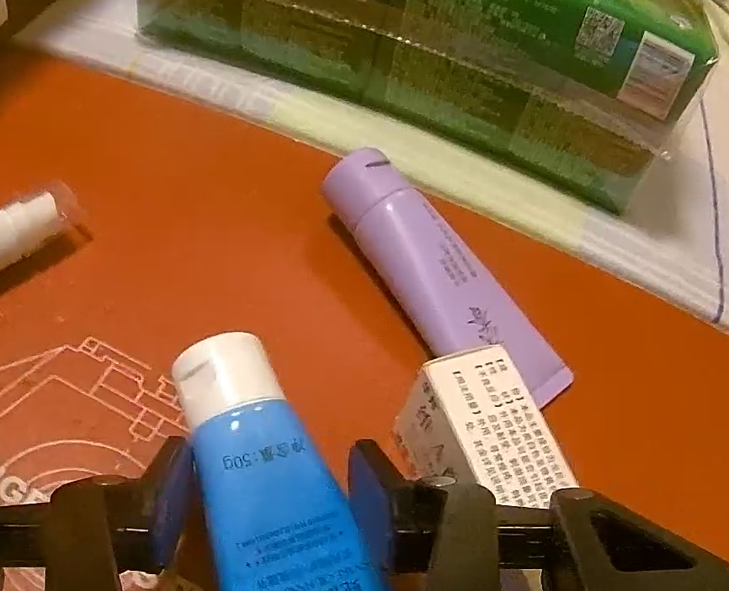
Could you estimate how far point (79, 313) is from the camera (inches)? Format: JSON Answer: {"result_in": 7.7}
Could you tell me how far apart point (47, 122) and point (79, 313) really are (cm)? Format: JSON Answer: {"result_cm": 11.1}
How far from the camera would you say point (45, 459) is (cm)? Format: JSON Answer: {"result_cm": 16.2}
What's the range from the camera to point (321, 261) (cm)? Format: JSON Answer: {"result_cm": 23.1}
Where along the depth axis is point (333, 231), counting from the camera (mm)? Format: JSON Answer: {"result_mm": 241}
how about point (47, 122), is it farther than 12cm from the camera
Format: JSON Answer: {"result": true}
